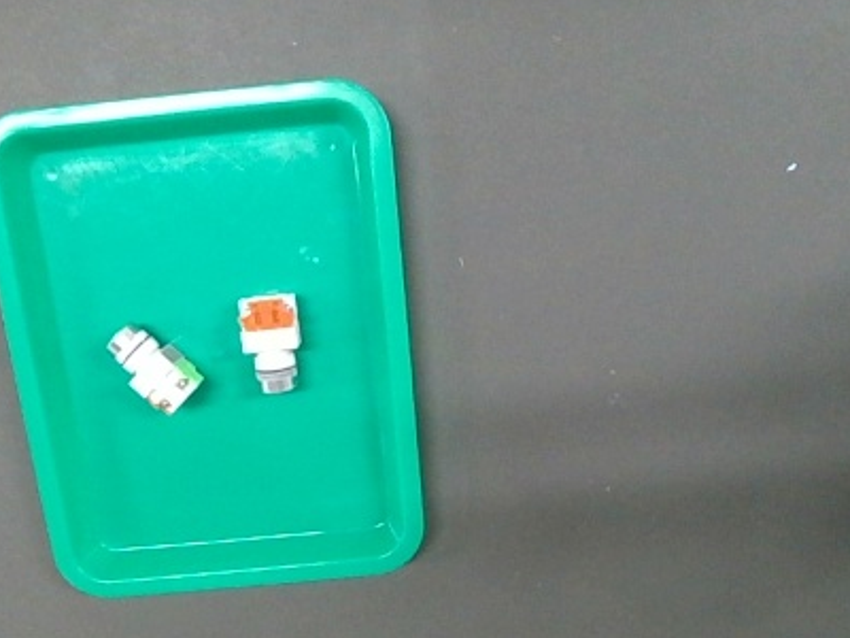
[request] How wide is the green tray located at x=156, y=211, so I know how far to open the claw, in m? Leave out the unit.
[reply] 0.264
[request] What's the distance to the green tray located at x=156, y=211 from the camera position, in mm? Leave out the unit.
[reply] 549
